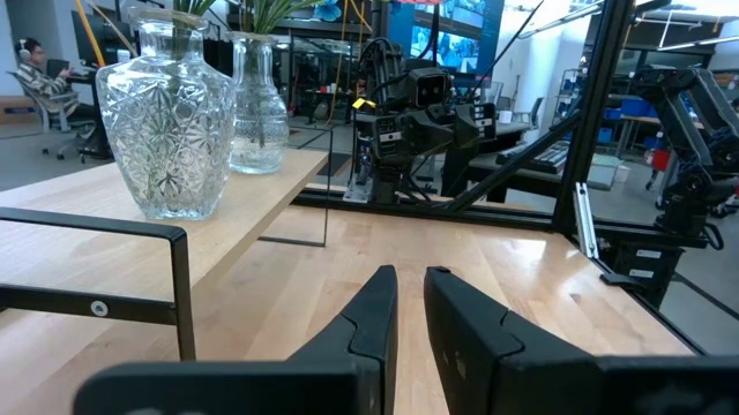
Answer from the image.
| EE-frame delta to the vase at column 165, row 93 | left: 12.9 cm, then up: 4.6 cm, then forward: 12.5 cm |
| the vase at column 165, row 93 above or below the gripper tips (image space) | above |
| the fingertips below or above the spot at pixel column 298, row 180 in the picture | below |
